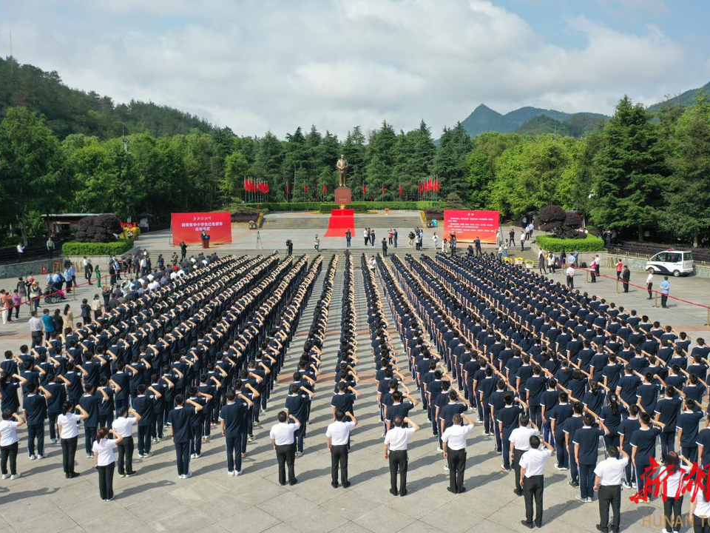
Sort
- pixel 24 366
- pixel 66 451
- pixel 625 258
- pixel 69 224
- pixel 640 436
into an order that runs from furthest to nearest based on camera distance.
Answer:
pixel 69 224
pixel 625 258
pixel 24 366
pixel 66 451
pixel 640 436

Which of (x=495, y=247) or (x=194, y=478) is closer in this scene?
(x=194, y=478)

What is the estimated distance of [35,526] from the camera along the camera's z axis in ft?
24.9

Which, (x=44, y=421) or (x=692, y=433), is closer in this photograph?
(x=692, y=433)

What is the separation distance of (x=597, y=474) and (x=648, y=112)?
4086 centimetres

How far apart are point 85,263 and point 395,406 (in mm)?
27897

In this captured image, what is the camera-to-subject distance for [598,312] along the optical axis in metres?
15.7

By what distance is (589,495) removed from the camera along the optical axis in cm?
797

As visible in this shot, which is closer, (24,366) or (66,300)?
(24,366)

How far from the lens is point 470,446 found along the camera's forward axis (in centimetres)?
1000

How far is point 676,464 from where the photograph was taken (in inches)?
258

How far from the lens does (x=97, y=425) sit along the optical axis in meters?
10.2

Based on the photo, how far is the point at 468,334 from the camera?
15.0 m

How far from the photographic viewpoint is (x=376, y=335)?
44.4 feet

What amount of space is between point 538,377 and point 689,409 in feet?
7.74

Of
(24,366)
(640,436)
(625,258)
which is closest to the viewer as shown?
(640,436)

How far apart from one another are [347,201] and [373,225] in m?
13.6

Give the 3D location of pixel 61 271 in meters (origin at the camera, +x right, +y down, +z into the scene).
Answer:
(-17.84, 0.29, 34.50)

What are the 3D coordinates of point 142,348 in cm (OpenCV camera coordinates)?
(-493, 189, 1312)

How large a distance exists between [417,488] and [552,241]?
30.9 m

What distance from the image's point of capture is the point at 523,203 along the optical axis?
57.6 m

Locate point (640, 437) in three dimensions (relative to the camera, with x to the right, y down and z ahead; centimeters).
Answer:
(380, 228, 746)

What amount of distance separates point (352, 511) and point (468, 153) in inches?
2836
